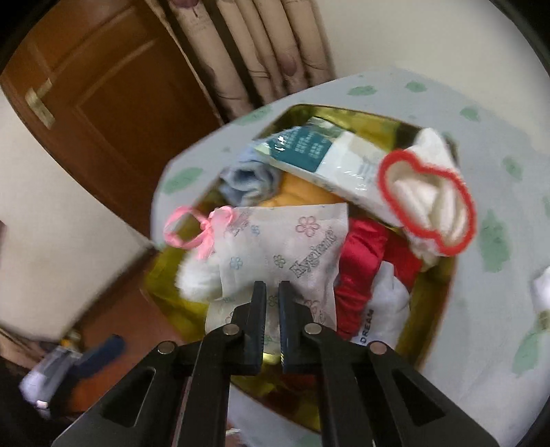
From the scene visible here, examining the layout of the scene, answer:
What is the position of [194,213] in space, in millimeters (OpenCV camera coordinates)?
(-67, -18, 167)

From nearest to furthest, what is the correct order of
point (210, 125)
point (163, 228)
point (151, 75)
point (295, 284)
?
point (295, 284)
point (163, 228)
point (151, 75)
point (210, 125)

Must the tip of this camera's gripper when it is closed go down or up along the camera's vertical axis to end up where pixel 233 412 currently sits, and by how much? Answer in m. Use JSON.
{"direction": "down", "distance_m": 0.103}

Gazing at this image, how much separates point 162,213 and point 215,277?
0.194 meters

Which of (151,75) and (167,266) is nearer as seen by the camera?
(167,266)

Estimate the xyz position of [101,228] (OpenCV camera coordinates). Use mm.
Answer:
(-804, -33, 741)

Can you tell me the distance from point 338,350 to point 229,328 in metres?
0.040

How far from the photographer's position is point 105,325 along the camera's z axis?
0.898m

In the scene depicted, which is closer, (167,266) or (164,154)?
(167,266)

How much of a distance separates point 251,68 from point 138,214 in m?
0.694

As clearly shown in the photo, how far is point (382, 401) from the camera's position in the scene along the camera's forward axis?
0.040 meters

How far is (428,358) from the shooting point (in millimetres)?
115

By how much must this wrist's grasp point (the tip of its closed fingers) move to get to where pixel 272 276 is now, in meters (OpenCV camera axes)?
(-0.003, -0.013, -0.011)

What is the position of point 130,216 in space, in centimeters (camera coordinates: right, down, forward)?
(-59.1, -7.8, 72.2)

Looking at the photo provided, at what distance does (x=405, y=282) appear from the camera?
10.8cm

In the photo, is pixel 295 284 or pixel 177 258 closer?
pixel 295 284

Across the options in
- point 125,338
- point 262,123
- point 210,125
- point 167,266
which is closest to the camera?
point 167,266

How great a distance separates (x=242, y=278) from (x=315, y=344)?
6.7 cm

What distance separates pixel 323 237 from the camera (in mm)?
119

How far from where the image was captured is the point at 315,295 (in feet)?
0.360

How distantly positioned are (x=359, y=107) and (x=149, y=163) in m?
0.698

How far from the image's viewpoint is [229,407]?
0.124 meters

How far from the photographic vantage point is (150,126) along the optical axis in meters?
0.557

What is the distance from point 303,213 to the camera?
4.94 inches

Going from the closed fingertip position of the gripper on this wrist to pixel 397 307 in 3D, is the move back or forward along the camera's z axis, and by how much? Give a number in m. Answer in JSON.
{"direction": "back", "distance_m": 0.026}

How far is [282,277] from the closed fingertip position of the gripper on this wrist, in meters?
0.019

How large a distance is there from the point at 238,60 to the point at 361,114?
542 mm
